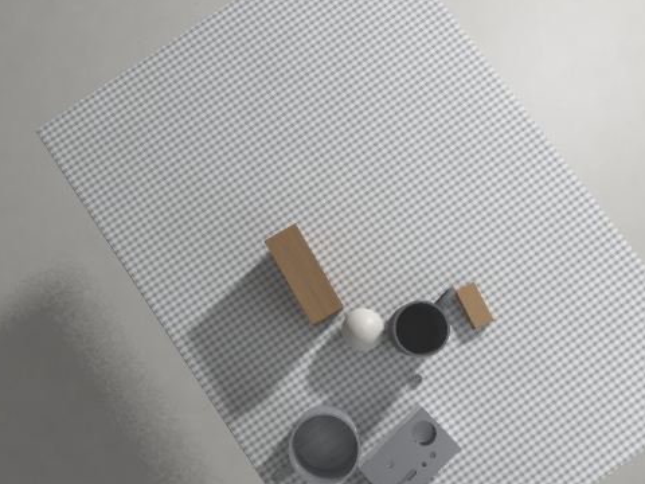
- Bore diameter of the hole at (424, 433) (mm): 31
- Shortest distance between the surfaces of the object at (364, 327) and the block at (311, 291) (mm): 9
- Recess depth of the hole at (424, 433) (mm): 29
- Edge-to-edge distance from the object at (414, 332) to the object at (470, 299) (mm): 15
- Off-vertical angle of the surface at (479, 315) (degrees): 89
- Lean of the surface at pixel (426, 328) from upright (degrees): 90
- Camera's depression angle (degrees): 82
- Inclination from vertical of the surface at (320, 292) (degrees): 90
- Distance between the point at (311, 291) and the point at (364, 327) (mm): 88
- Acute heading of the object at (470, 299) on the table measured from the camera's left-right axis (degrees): 64
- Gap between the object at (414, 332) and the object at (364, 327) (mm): 7
